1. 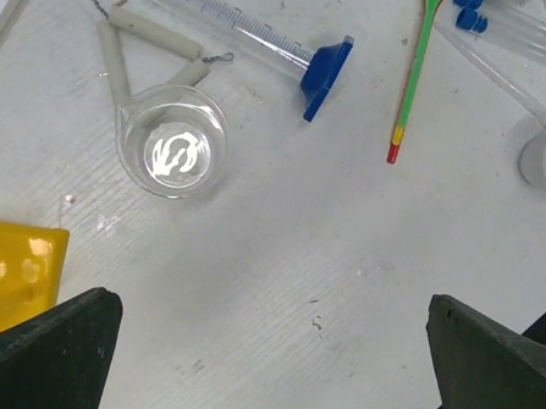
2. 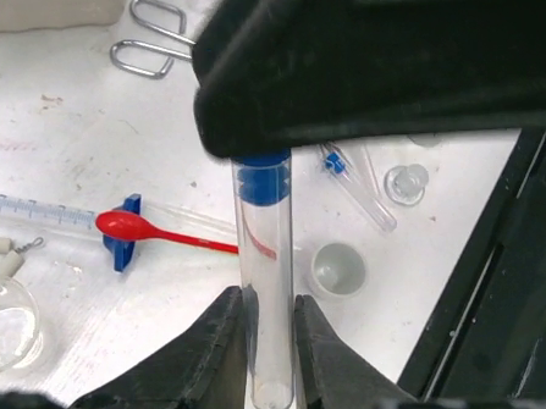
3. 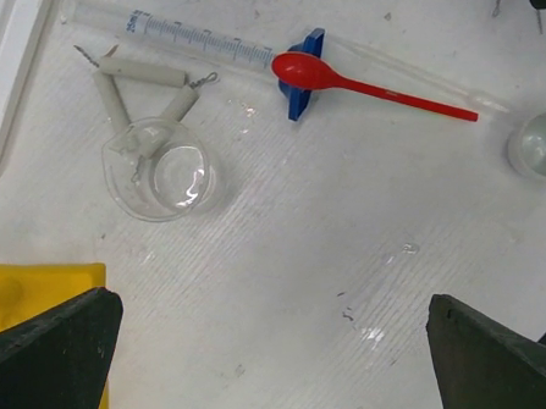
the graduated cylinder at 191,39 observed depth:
337 mm
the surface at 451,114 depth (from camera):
344 mm
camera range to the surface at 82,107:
366 mm
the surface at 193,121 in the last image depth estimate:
362 mm
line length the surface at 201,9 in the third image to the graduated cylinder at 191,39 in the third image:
37 mm
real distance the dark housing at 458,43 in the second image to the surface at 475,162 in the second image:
449 mm
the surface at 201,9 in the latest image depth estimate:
362 mm
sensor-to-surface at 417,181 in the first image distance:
366 mm
